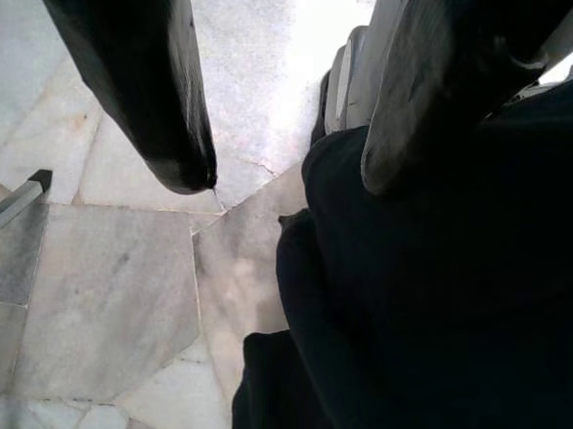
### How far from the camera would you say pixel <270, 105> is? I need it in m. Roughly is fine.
0.61

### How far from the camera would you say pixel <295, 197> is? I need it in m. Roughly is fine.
0.60

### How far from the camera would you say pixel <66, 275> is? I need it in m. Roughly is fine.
0.60

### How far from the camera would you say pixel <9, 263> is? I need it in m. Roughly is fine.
0.61

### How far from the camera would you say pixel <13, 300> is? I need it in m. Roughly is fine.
0.61

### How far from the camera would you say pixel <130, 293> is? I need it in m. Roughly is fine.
0.60

